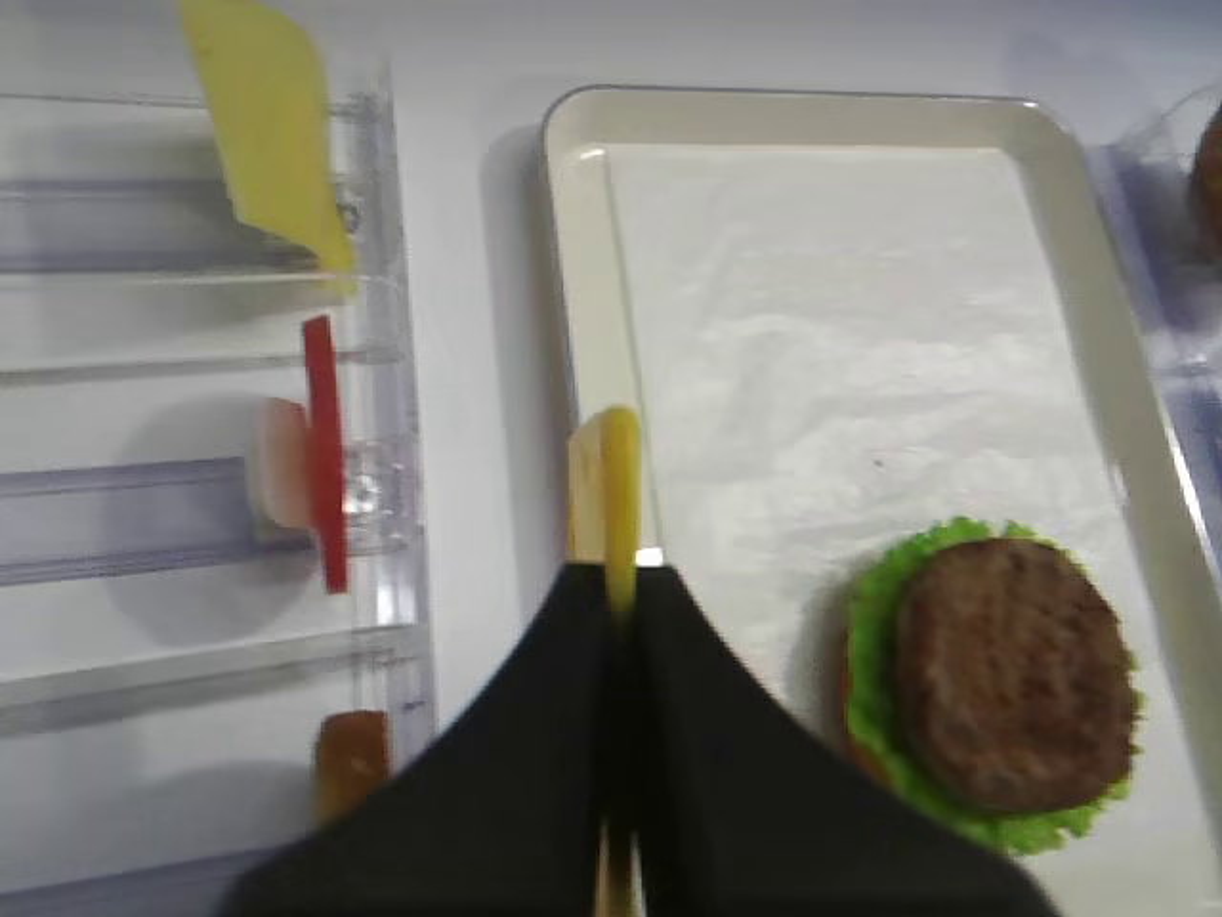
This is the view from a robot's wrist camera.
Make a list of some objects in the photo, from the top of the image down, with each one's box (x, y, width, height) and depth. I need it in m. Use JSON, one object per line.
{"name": "clear plastic container", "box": [0, 80, 433, 833], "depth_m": 0.296}
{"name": "clear plastic container", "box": [1096, 84, 126, 481], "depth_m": 0.451}
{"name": "beige serving tray", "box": [544, 88, 678, 829], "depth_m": 0.351}
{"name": "white paper sheet", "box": [611, 145, 607, 772], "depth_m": 0.389}
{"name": "red tomato slice", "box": [302, 315, 46, 279], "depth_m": 0.263}
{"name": "green lettuce leaf", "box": [846, 518, 282, 336], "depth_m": 0.320}
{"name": "brown burger patty", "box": [897, 539, 239, 275], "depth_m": 0.311}

